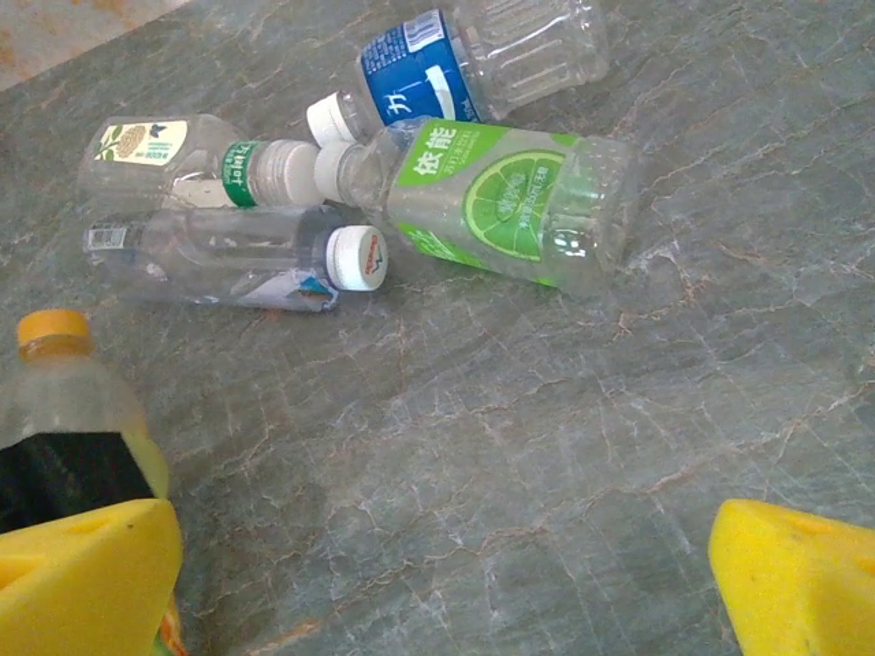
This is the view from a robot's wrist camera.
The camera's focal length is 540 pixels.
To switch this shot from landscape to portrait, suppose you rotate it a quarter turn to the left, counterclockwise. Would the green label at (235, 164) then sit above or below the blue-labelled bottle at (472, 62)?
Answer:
below
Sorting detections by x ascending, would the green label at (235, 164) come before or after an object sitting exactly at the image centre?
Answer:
before
